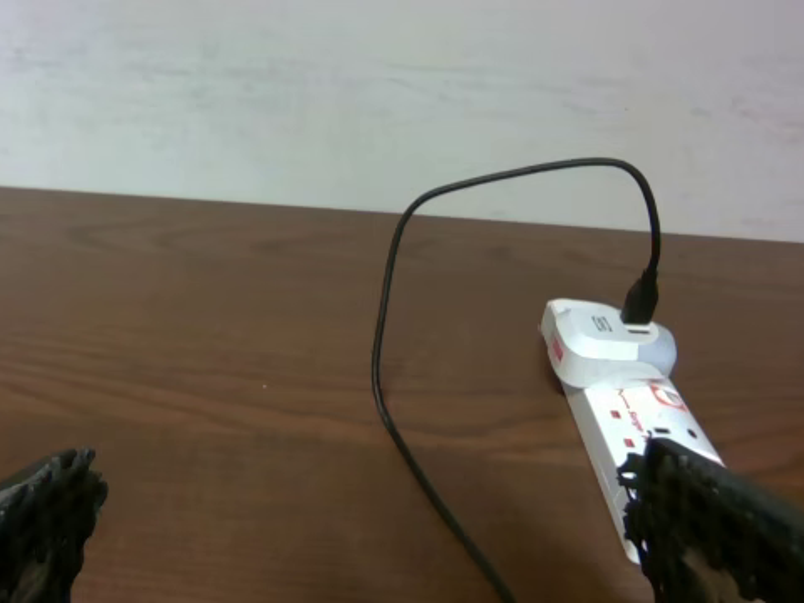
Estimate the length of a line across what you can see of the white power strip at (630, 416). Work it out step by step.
Physical size ≈ 6.1 cm
Opposite edges: (581, 436), (681, 397)
Size in pixels = √((681 − 581)² + (436 − 397)²) = 107 px
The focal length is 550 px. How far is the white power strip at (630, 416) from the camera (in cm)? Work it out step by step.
Depth = focal length × physical size ÷ size in pixels = 550 × 6.1 ÷ 107 = 31.4 cm
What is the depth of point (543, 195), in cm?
59.7
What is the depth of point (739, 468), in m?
0.307
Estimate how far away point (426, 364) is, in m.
0.382
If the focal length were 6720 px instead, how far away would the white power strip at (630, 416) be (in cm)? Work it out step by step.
Depth = focal length × physical size ÷ size in pixels = 6720 × 6.1 ÷ 107 = 383.1 cm
